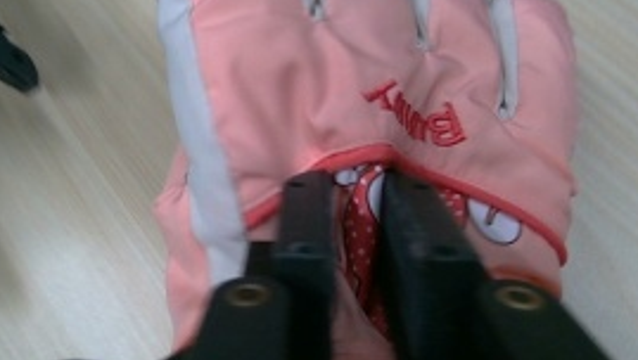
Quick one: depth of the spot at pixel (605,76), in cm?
18.3

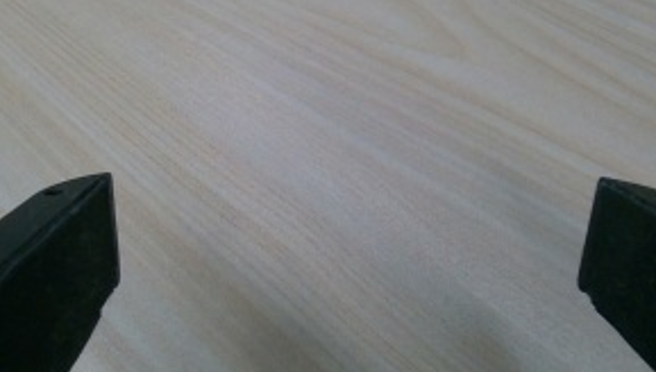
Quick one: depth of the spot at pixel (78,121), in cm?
15.4

